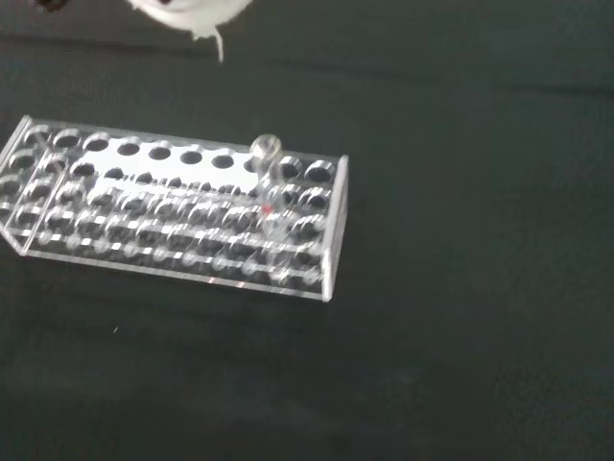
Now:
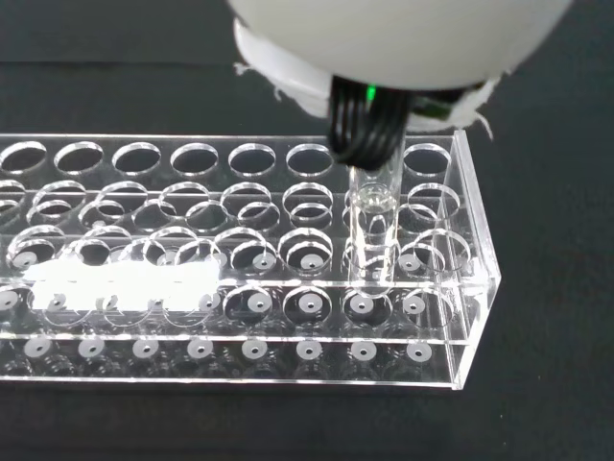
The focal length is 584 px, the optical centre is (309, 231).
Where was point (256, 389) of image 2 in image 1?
[214, 287]
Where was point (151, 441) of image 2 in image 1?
[155, 307]
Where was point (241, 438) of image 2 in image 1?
[202, 311]
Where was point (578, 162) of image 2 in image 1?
[454, 161]
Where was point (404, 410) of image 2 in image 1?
[292, 307]
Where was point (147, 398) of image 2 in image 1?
[155, 284]
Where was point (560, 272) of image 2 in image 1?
[410, 237]
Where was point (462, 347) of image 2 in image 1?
[323, 278]
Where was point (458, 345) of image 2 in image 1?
[321, 276]
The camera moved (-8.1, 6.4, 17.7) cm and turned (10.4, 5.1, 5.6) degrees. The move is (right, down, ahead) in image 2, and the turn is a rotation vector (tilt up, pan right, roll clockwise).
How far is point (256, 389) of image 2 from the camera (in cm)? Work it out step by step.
Match in image 1: (214, 287)
Lens distortion: small
Corrected for the turn = (214, 287) rotated by (-10.4, -5.1, -5.6) degrees = (167, 411)
Disparity in x = 167 - 256 = -89 px
Pixels from centre = 167 - 309 = -142 px
Depth = (focal length · move right - pixels from centre · move ahead) / disparity = (584 · (-8.1) - (-142) · 17.7) / (-89) = (-4730.4 - (-2513.4)) / (-89) = -2217 / (-89) = 24.9 cm
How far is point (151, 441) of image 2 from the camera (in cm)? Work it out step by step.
Match in image 1: (155, 307)
Lens distortion: small
Corrected for the turn = (155, 307) rotated by (-10.4, -5.1, -5.6) degrees = (104, 441)
Disparity in x = 104 - 151 = -47 px
Pixels from centre = 104 - 309 = -205 px
Depth = (focal length · move right - pixels from centre · move ahead) / disparity = (584 · (-8.1) - (-205) · 17.7) / (-47) = (-4730.4 - (-3628.5)) / (-47) = -1101.9 / (-47) = 23.4 cm
